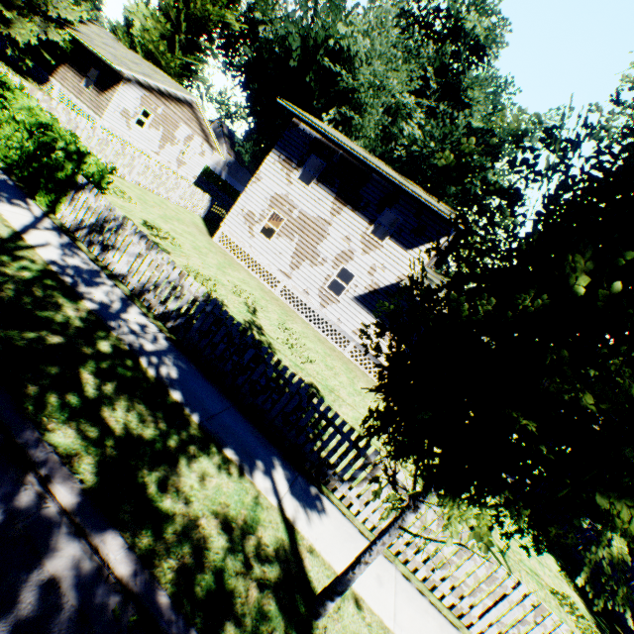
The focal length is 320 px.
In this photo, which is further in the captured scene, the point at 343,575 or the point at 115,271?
the point at 115,271

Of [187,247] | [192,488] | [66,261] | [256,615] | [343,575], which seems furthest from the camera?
[187,247]

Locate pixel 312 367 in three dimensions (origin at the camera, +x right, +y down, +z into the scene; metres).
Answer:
(-0.16, 1.83, 11.59)

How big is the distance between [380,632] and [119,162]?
63.6 feet

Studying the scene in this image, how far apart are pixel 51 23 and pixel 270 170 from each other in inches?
739

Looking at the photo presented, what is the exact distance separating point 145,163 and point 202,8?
19785 mm

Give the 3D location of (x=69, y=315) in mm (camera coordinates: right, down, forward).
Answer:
(-4106, -25, 5266)

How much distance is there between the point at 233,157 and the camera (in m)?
66.2

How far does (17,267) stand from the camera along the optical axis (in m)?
5.38

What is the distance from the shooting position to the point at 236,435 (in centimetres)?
554

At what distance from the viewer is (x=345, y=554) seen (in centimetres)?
492

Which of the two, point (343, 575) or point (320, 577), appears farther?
point (320, 577)

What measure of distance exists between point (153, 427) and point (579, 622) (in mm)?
12129

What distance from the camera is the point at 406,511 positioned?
3.51 metres

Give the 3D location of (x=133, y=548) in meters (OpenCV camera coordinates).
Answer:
(-1.81, 2.28, 3.13)

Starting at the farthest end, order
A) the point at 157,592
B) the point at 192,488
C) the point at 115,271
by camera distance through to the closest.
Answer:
the point at 115,271 → the point at 192,488 → the point at 157,592

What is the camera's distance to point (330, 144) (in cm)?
1652

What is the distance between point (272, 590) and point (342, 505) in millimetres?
2388

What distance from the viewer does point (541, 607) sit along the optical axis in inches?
202

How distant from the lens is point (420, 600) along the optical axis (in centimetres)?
517

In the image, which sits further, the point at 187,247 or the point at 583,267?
the point at 187,247

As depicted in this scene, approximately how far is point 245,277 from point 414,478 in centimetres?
1382

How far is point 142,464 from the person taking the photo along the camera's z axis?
3.93m
